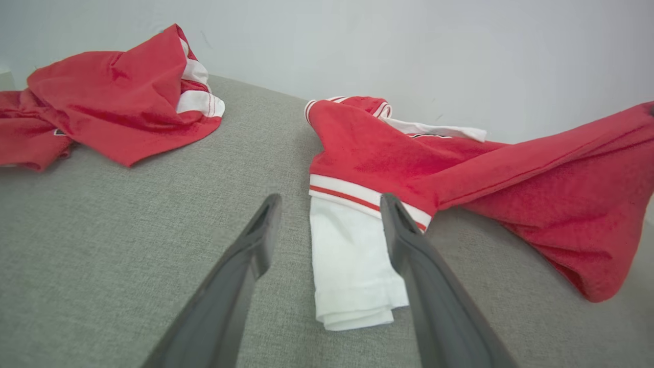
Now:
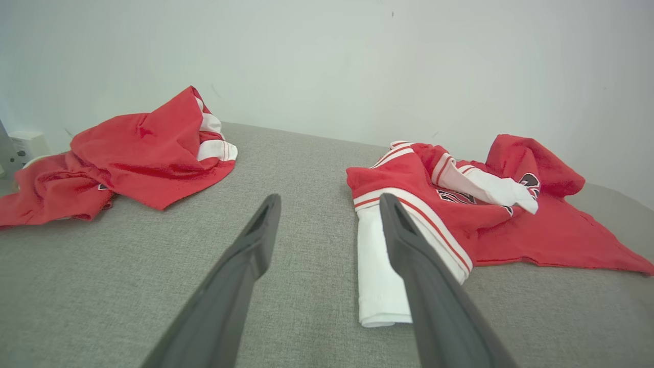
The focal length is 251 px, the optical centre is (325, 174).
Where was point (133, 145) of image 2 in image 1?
[102, 87]
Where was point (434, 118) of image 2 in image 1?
[441, 98]
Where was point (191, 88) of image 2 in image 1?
[175, 26]
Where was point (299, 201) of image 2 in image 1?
[292, 172]
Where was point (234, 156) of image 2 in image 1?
[220, 113]
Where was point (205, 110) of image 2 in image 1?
[190, 56]
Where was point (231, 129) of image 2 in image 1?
[219, 82]
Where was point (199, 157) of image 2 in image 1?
[179, 109]
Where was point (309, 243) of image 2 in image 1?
[300, 220]
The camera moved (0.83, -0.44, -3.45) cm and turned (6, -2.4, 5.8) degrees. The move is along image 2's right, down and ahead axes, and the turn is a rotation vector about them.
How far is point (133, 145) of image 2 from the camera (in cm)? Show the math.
Same point in image 1: (102, 87)
Lens distortion: too large to triangulate
Depth ≈ 31.0 cm
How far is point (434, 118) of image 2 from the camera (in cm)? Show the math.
Same point in image 1: (441, 98)
Lens distortion: small
With the camera's turn undone = (441, 98) rotated by (-6, 2.4, -5.8) degrees = (444, 113)
Shift in x = 444 - 434 = 10 px
Pixels from centre = 444 - 325 = 119 px
Depth = (focal length × move right - pixels from centre × move ahead) / shift = (251 × 0.83 - 119 × (-3.45)) / 10 = (208.33 - (-410.55)) / 10 = 618.88 / 10 = 61.9 cm
